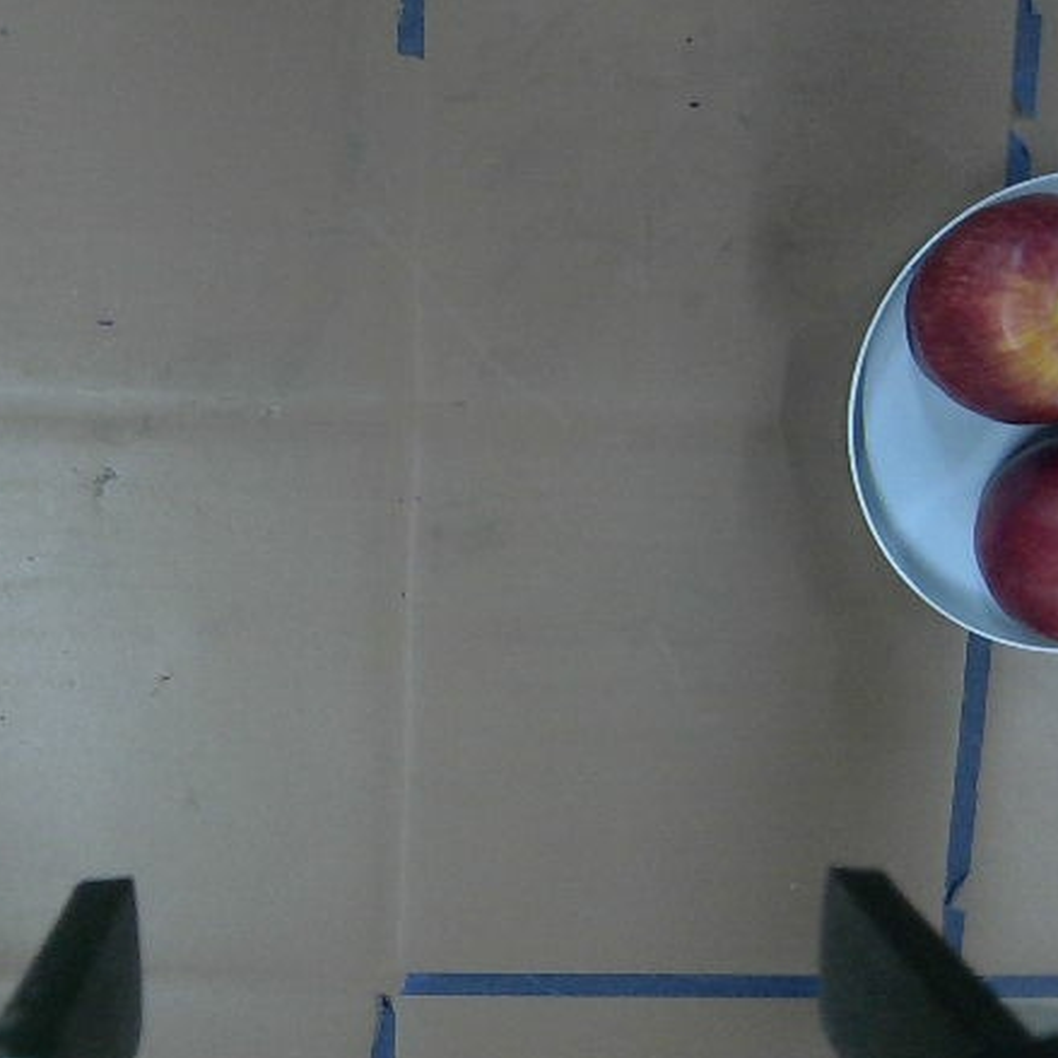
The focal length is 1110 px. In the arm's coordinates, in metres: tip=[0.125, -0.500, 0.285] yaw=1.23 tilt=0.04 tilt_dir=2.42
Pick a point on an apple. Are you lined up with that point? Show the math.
Apple: at (1030, 304)
Spot straight below the gripper: (414, 602)
Error right in the picture ≈ 0.202 m
Error up in the picture ≈ 0.107 m
Picture right, in the arm's axes = (cos(yaw), sin(yaw)) = (cos(1.23), sin(1.23)) = (0.334, 0.942)
Picture up, in the arm's axes = (-sin(yaw), cos(yaw)) = (-0.942, 0.334)
Move = error right × picture right + error up × picture up = 0.202 × (0.334, 0.942) + 0.107 × (-0.942, 0.334) = (-0.033, 0.226) m
Goal = tip + move = (0.125, -0.500) + (-0.033, 0.226) = (0.092, -0.274) m
Length of the move = √((-0.033)² + 0.226²) = 0.228 m
Lined up (within 0.02 m)? 0.228 ≥ 0.02, so no
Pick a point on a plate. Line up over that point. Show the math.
Plate: at (924, 454)
Spot straight below the gripper: (414, 602)
Error right in the picture ≈ 0.200 m
Error up in the picture ≈ 0.056 m
Picture right, in the arm's axes = (cos(yaw), sin(yaw)) = (cos(1.23), sin(1.23)) = (0.334, 0.942)
Picture up, in the arm's axes = (-sin(yaw), cos(yaw)) = (-0.942, 0.334)
Move = error right × picture right + error up × picture up = 0.200 × (0.334, 0.942) + 0.056 × (-0.942, 0.334) = (0.014, 0.207) m
Goal = tip + move = (0.125, -0.500) + (0.014, 0.207) = (0.139, -0.293) m
Length of the move = √(0.014² + 0.207²) = 0.207 m
Lined up before moving (within 0.02 m)? 0.207 ≥ 0.02, so no
